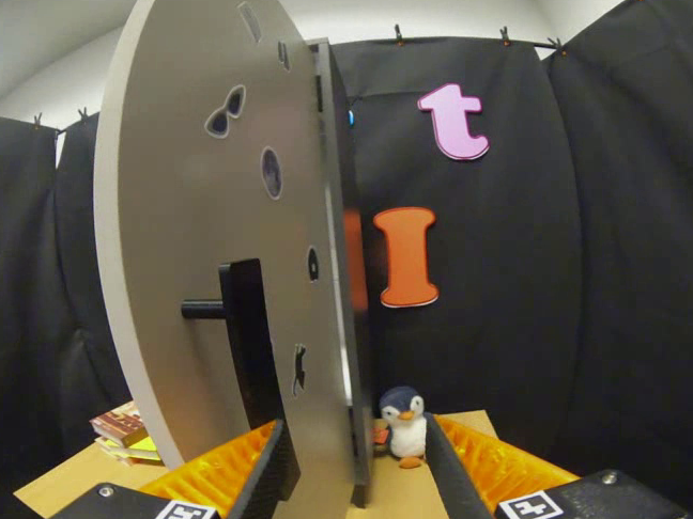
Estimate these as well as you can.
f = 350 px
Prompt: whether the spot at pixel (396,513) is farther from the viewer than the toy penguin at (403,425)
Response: no

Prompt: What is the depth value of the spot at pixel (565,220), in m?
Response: about 0.862 m

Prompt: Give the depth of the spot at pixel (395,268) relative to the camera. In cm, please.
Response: about 93.0 cm

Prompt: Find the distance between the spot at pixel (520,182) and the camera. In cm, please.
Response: about 87.2 cm

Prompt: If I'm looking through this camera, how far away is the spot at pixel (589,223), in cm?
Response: about 84.5 cm

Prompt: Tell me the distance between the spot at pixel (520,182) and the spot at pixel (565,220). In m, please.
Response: about 0.185 m

